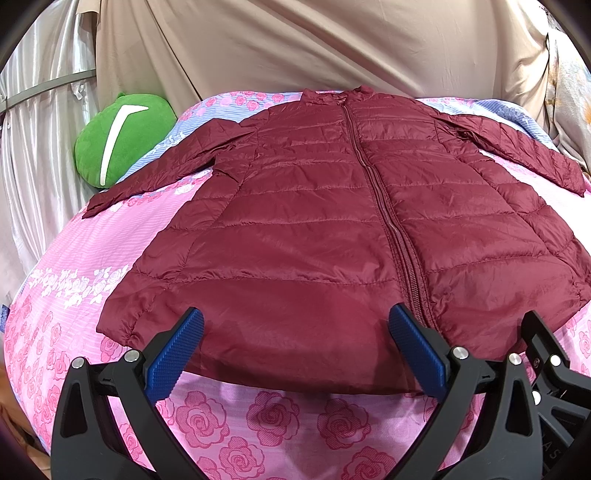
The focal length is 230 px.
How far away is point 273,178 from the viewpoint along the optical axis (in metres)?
0.267

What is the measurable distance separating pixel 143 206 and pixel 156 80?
522 millimetres

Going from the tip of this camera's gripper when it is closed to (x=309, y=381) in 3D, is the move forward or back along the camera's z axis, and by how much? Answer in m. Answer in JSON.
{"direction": "back", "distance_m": 0.031}

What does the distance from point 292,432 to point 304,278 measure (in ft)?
0.324

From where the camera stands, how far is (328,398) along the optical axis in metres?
0.105

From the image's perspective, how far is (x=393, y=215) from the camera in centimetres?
18.3

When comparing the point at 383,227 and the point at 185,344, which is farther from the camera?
the point at 383,227

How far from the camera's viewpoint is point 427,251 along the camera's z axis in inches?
5.63

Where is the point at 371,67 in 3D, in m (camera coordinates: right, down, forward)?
(0.196, -0.463, 0.447)

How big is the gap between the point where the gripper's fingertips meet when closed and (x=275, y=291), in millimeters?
20

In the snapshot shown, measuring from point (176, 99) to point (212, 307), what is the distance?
2.441ft

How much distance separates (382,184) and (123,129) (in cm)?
71.3

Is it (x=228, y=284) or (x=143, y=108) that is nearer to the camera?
(x=228, y=284)

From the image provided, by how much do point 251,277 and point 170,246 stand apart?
0.341ft

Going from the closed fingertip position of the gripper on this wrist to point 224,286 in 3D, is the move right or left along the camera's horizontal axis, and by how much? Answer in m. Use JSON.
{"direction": "left", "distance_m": 0.051}

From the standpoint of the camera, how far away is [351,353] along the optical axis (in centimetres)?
10.6

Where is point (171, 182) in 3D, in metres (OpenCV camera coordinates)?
(-0.248, -0.117, 0.390)

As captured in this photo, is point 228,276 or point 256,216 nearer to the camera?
point 228,276

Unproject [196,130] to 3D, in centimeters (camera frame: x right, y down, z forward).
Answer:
(-23.6, -26.1, 45.2)

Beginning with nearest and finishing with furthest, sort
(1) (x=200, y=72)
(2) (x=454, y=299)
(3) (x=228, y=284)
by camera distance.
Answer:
1. (2) (x=454, y=299)
2. (3) (x=228, y=284)
3. (1) (x=200, y=72)

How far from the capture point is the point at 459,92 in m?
0.440

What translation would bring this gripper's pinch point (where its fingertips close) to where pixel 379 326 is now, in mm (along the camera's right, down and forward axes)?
(47, 13, -12)

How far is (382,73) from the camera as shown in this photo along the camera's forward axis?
0.458 m

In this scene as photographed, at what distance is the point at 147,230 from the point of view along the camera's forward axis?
26.9 centimetres

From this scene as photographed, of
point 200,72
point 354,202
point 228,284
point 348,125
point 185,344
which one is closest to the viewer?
point 185,344

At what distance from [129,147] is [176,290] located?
0.617m

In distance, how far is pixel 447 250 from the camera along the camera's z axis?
5.51 inches
